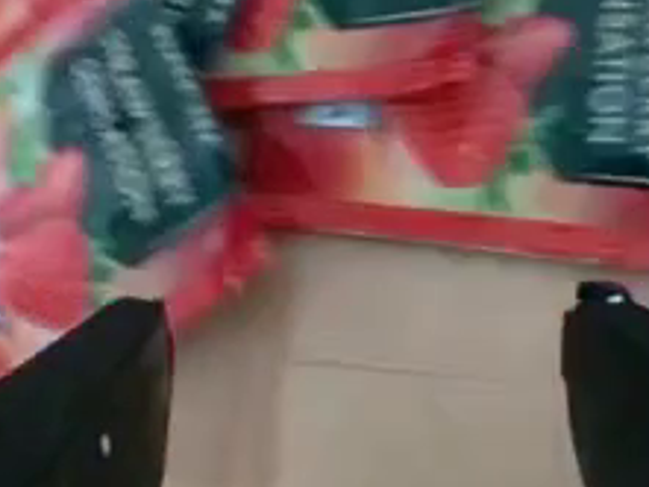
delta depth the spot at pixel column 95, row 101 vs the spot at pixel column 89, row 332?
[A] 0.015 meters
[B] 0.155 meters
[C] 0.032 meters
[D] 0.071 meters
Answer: D
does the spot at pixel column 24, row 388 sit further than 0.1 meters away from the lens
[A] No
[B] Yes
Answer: A
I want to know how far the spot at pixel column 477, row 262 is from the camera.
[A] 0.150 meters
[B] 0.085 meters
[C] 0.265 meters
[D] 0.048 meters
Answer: A
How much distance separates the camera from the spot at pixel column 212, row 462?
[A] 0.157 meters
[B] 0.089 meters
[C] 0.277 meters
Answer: A
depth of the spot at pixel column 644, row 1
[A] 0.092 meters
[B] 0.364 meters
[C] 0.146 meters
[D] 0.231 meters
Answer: C
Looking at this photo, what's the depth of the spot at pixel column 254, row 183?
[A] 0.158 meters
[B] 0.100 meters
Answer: A
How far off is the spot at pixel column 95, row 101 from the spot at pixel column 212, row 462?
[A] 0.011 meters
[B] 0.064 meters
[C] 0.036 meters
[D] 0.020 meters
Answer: B
